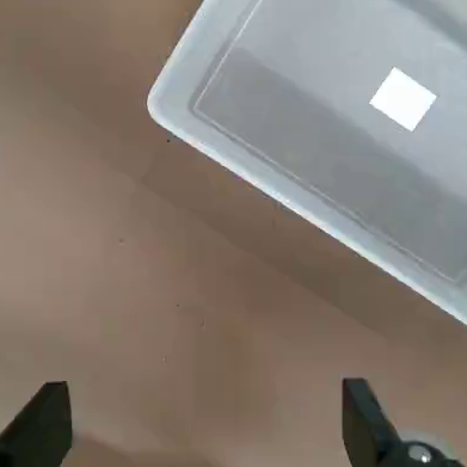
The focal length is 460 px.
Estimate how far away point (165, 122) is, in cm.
30.8
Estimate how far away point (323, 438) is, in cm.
46.1
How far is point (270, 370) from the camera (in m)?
0.449
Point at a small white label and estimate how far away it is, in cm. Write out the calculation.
Location: (399, 98)
Edge pixels: (381, 84), (424, 114)
Span in pixels = √((424 − 381)² + (114 − 84)²) = 52 px
Actual span ≈ 4.5 cm
Depth = focal length × actual span ÷ span in pixels = 460 × 4.5 ÷ 52 = 39.8 cm
